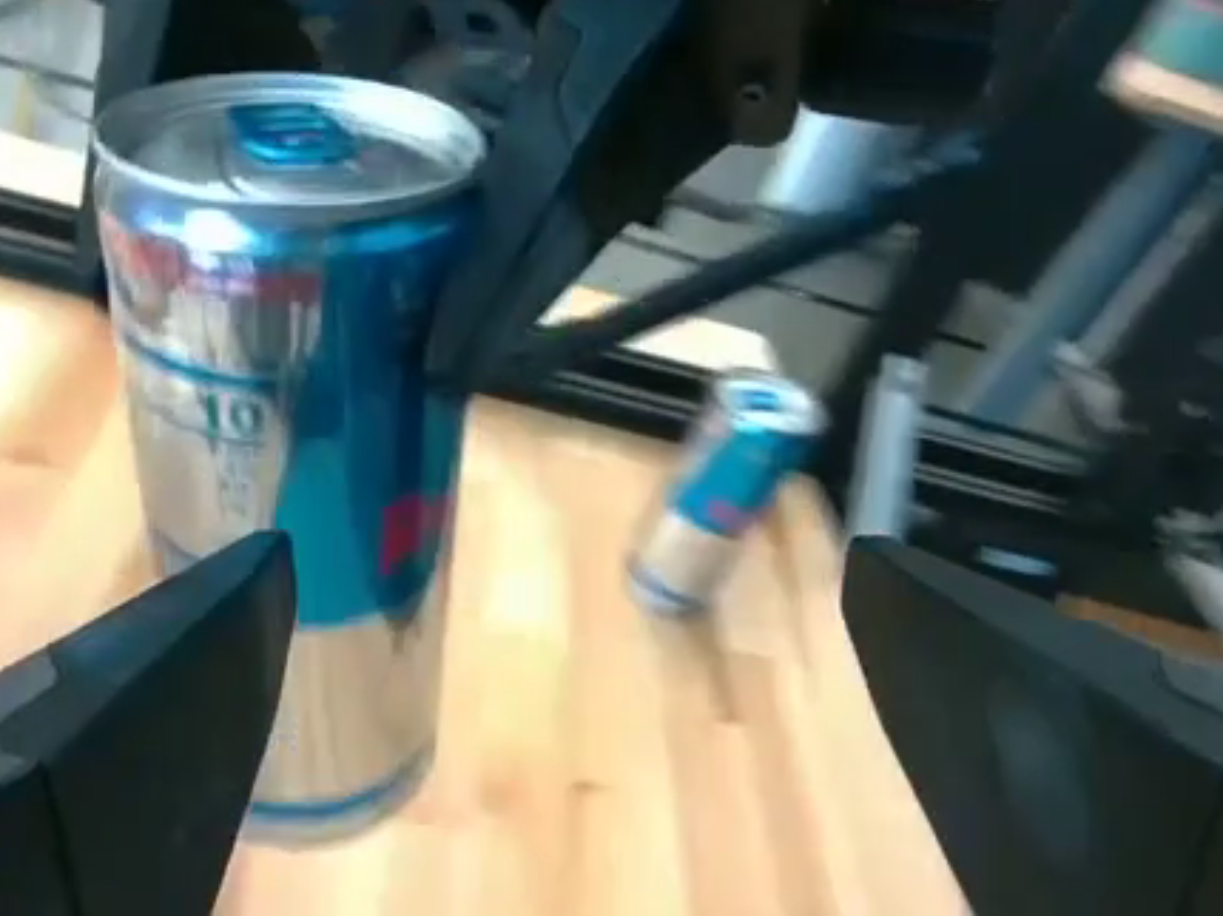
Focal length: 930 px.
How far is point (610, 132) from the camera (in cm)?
12.6
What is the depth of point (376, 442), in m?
0.12
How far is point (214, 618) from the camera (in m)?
0.08
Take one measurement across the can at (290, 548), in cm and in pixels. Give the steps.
True size ≈ 12.4 cm
Edges: (290, 75), (290, 840)
Size in pixels = 840 - 75 = 765 px
